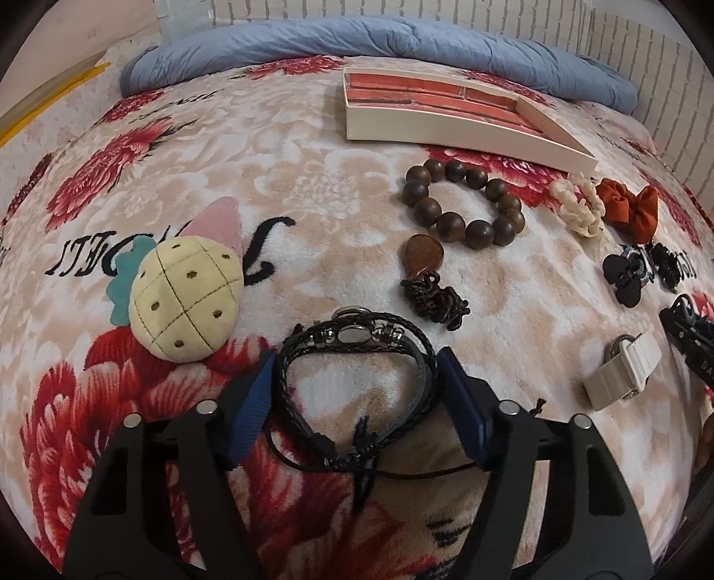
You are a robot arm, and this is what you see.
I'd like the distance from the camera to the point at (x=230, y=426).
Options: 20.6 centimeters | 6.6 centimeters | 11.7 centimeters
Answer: 6.6 centimeters
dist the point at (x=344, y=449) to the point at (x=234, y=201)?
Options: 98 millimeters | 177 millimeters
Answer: 177 millimeters
